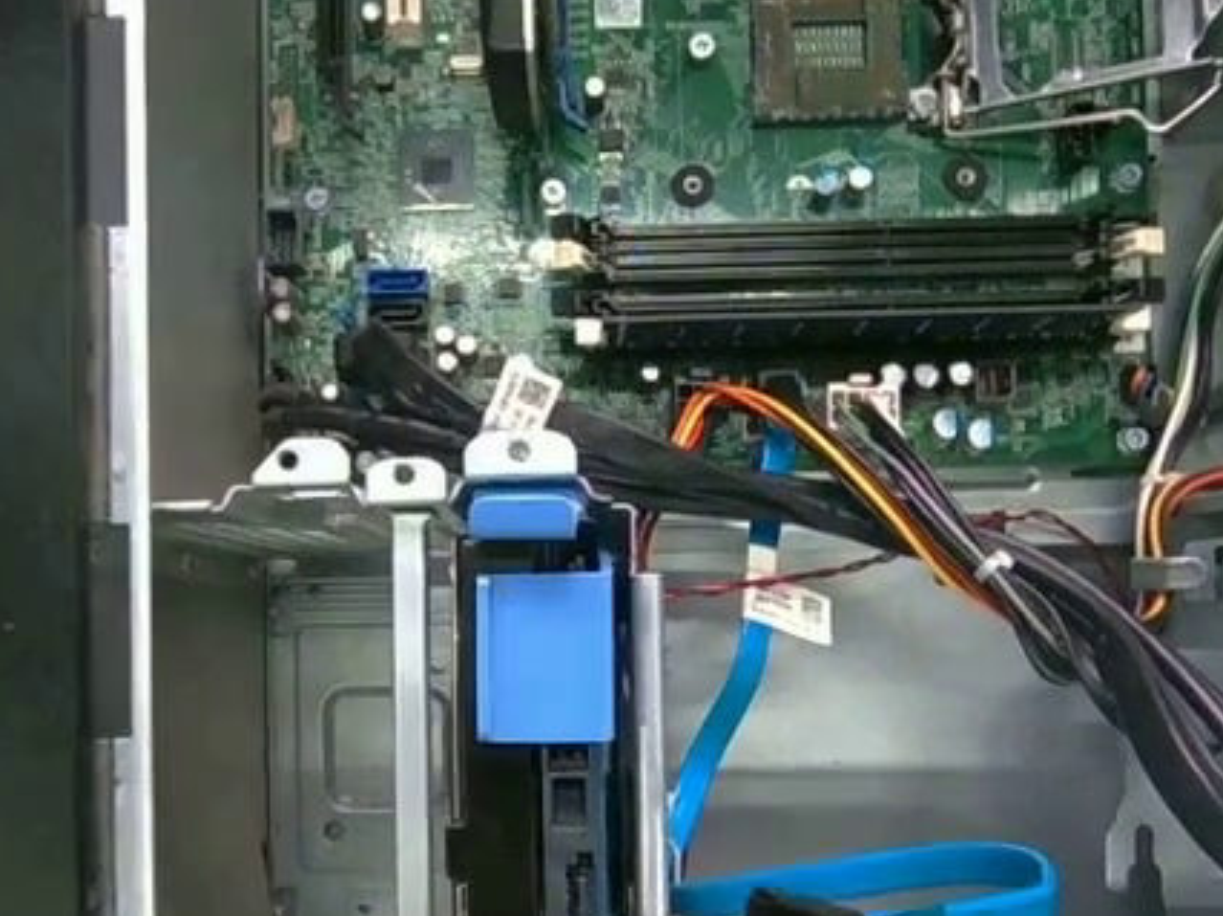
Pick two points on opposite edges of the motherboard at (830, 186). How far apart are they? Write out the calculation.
Physical span ≈ 24.7 cm
Edge pixels: (268, 186), (1152, 186)
Apparent span = 1152 - 268 = 884 px
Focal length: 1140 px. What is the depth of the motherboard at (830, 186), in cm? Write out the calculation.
Depth = focal length * physical span / apparent span = 1140 * 24.7 / 884 = 31.9 cm
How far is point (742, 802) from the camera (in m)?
0.336
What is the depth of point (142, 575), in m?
0.172
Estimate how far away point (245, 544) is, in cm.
26.4
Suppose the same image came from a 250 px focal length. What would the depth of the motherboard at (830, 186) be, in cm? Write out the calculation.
Depth = focal length * physical span / apparent span = 250 * 24.7 / 884 = 7.0 cm
